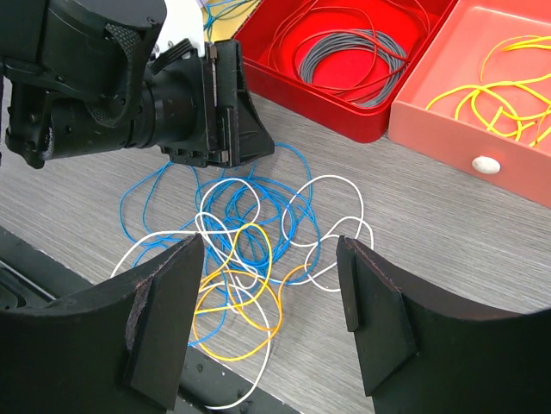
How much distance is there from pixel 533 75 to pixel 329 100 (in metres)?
0.212

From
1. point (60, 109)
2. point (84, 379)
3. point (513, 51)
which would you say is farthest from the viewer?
point (513, 51)

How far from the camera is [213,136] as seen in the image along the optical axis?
0.869 ft

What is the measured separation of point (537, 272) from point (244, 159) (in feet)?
0.886

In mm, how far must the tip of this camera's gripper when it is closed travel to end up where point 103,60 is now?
123

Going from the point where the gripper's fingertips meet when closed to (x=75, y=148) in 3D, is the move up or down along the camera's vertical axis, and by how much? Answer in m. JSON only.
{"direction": "up", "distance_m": 0.053}

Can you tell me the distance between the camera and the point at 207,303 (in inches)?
13.19

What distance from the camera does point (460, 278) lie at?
294mm

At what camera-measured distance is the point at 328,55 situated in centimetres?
39.7

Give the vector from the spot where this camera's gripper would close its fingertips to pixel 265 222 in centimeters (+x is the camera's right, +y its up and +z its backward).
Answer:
(-0.9, 0.2, -19.6)

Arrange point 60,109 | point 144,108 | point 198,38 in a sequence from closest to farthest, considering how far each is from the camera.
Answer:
point 60,109, point 144,108, point 198,38

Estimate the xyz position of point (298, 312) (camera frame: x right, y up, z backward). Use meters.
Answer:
(0.020, -0.098, -0.314)

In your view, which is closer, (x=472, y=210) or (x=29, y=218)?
(x=472, y=210)

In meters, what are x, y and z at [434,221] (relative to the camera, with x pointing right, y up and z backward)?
(0.147, -0.014, -0.314)

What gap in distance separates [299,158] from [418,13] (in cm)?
22.2

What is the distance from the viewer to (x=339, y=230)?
33.0 centimetres

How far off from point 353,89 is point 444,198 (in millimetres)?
143

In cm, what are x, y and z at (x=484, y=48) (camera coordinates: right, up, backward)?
(22.2, 16.9, -35.7)

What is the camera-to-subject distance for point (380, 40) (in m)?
0.384

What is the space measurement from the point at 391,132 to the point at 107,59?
26.1 cm

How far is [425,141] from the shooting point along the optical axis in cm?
31.7

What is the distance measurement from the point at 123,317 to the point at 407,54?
39.6 centimetres

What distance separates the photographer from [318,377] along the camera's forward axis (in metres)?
0.292

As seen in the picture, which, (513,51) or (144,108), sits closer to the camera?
(144,108)

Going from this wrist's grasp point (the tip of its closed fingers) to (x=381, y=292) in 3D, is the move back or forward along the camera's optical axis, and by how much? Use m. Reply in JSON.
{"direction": "back", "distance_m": 0.054}

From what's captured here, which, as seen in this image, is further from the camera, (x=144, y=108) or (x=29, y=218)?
(x=29, y=218)

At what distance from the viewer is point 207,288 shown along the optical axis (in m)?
0.336
